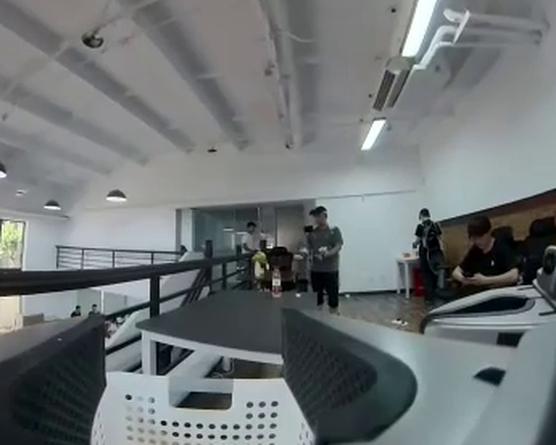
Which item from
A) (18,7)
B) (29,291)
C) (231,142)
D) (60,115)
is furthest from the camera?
(231,142)

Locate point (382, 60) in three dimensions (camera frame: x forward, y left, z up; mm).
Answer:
(3021, -1579, 2129)

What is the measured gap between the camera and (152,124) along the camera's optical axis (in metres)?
4.233

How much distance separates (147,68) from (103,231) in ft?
17.428

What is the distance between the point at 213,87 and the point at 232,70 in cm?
55.6

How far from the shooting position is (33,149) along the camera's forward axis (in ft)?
11.568

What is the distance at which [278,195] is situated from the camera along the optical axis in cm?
592.2

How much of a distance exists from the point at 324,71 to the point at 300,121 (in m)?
1.486

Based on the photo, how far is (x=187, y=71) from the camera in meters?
2.921

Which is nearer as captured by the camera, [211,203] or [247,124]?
[247,124]

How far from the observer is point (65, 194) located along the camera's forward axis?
5.574m

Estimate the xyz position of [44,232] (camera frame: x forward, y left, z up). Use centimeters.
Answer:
(494.3, 667.6, -50.8)

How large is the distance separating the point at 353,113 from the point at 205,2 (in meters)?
3.378

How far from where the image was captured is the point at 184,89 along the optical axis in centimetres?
353.3

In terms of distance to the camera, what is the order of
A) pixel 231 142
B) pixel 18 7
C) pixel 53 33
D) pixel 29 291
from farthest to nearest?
pixel 231 142 > pixel 53 33 > pixel 18 7 > pixel 29 291

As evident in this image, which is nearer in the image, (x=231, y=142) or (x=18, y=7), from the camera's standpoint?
(x=18, y=7)

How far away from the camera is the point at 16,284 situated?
51.0 centimetres

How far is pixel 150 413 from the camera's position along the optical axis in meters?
0.252

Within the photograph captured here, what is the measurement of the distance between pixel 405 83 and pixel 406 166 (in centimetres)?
336.8

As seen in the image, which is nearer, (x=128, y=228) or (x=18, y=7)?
(x=18, y=7)

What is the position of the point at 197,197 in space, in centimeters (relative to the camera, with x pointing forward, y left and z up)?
(604.9, 206.4, 64.2)

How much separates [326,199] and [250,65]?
11.496 ft

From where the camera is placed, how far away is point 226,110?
14.167 ft
